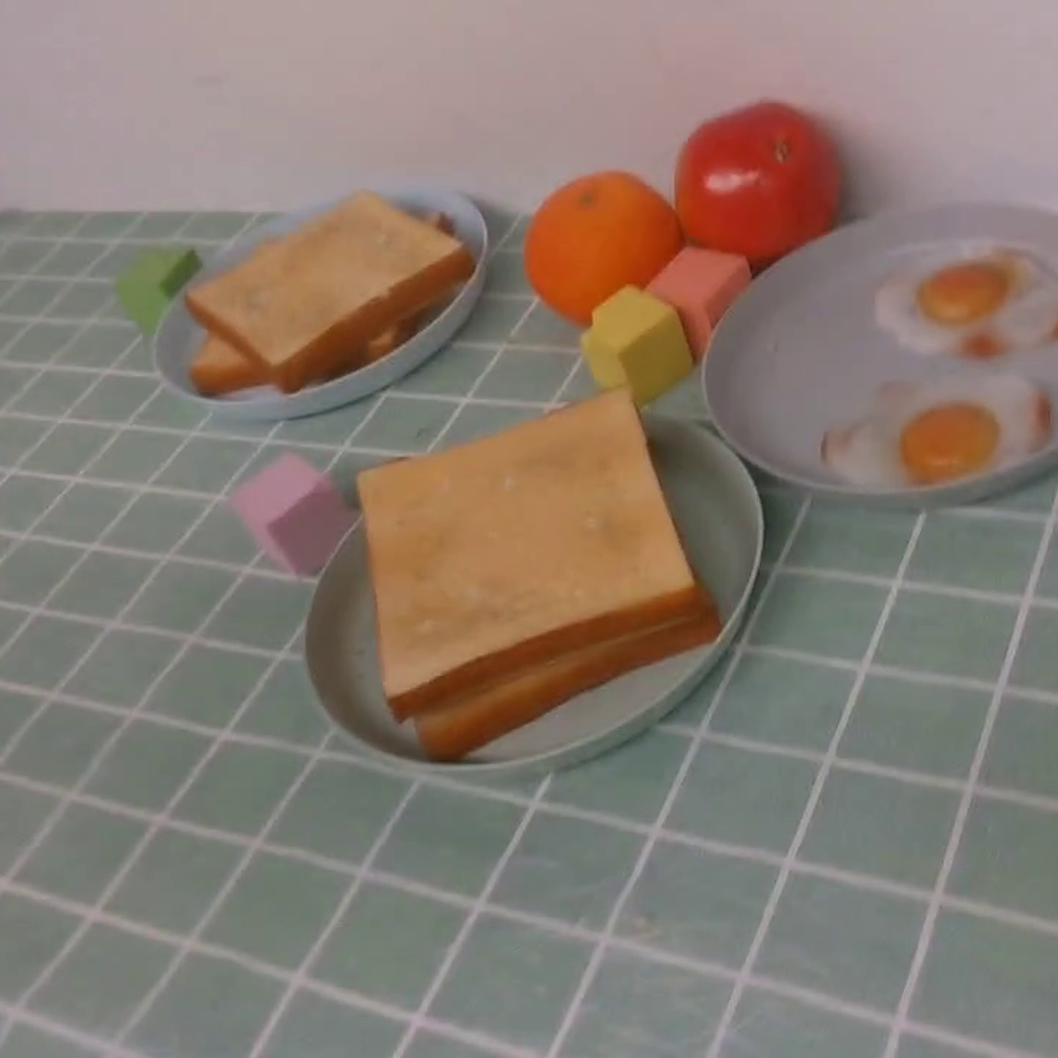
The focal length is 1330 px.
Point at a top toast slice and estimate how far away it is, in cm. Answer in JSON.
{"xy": [529, 563], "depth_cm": 49.1}
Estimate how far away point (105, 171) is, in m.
0.88
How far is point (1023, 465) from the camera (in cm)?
49.9
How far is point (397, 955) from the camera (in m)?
0.44
